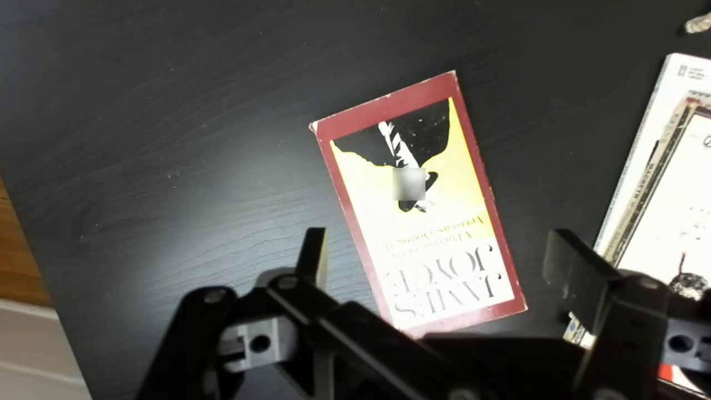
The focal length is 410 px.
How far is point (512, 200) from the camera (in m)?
0.300
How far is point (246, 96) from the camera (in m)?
0.312
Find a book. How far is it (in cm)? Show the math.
Location: (430, 240)
Opposite edges: (351, 233), (491, 190)
Size in the image = sqrt((491 - 351)^2 + (233 - 190)^2) = 146 px
Physical size: about 11.0 cm
Depth = focal length * physical size / size in the image = 410 * 11.0 / 146 = 30.9 cm
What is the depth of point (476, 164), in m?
0.298
